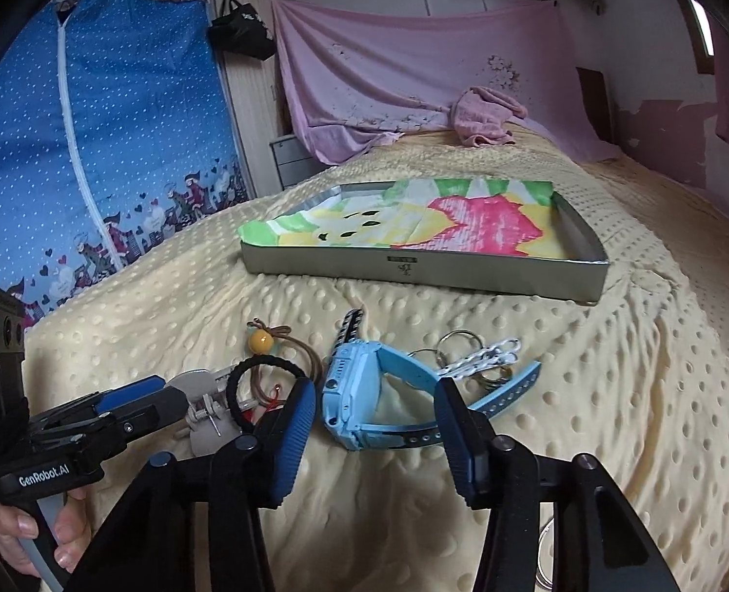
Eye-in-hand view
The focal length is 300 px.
<question>Please report the distance between the lens and the crumpled pink towel. Use mm. Answer in JSON.</question>
<answer>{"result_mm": 1023}</answer>
<question>camera to the shallow grey tin tray @ (418, 272) distance pls
Use mm. Answer in JSON.</question>
<answer>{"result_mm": 226}</answer>
<question>Find the distance between the light blue watch and the camera. Use mm. Answer in JSON.</question>
<answer>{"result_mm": 131}</answer>
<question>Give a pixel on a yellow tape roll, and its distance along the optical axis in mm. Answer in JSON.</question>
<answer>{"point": null, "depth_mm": null}</answer>
